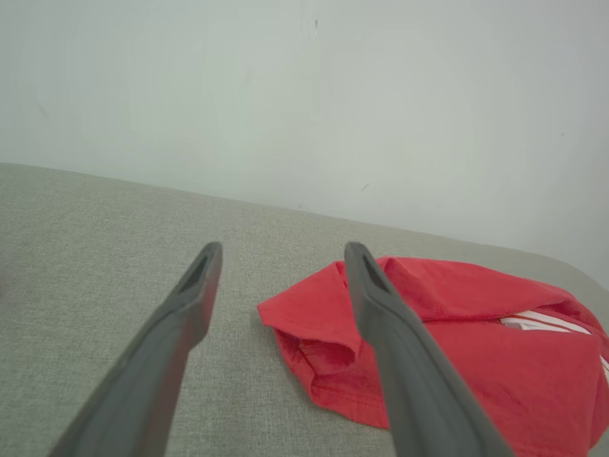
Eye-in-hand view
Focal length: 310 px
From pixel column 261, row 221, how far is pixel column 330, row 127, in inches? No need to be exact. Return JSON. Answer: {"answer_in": 11}
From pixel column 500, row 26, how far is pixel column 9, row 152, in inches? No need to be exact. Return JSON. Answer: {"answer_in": 33}
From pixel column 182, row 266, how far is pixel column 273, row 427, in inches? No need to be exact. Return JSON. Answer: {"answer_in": 6}
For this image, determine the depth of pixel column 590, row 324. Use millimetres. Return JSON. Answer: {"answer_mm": 301}
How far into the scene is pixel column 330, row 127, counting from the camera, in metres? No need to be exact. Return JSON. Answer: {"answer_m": 0.55}
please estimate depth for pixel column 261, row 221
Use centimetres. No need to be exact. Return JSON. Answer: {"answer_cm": 37}
